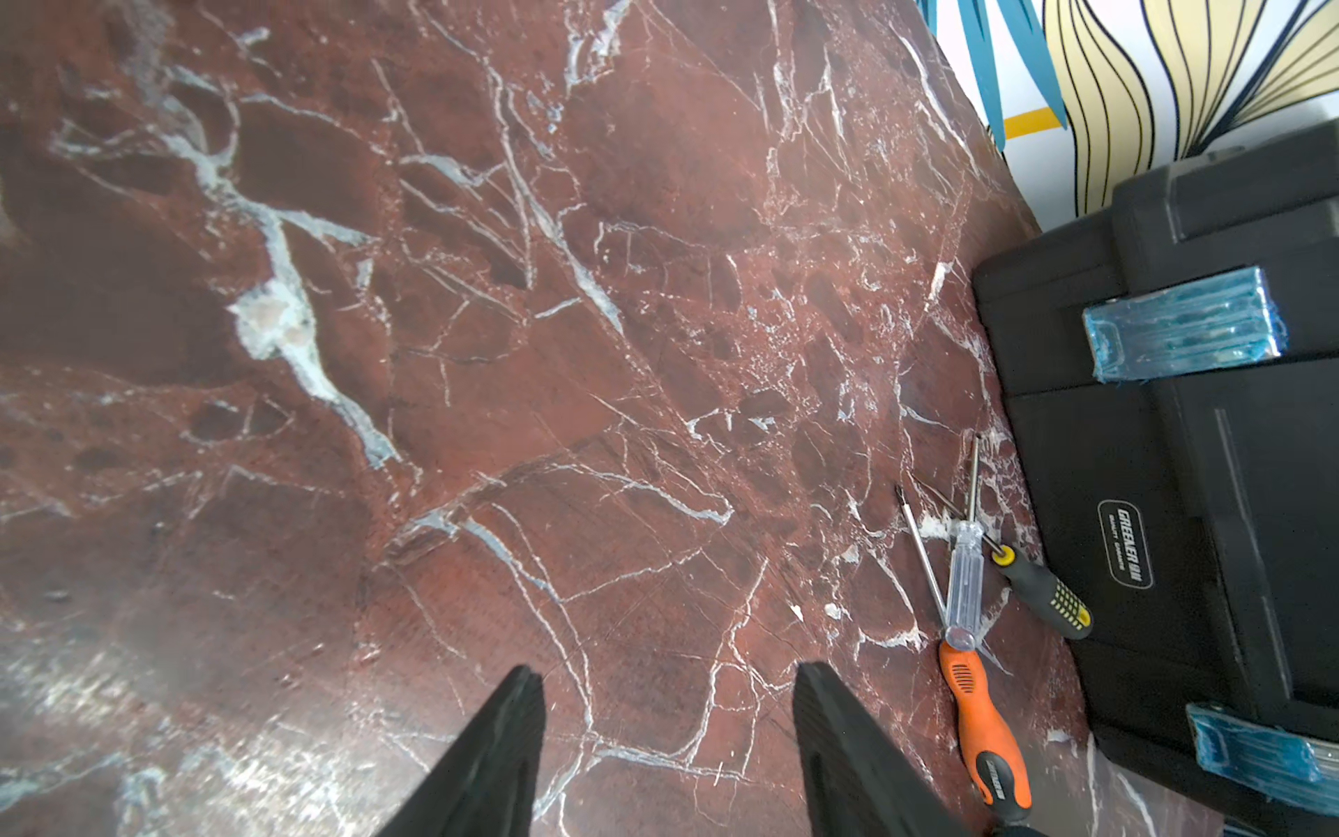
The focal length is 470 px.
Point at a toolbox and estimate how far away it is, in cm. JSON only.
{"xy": [1183, 475], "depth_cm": 27.6}
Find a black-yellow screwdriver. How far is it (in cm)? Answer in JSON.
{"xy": [1048, 597], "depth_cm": 32.5}
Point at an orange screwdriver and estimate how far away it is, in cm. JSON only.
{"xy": [992, 757], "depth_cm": 27.5}
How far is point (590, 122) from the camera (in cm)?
21.7
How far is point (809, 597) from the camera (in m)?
0.250
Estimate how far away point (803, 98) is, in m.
0.289
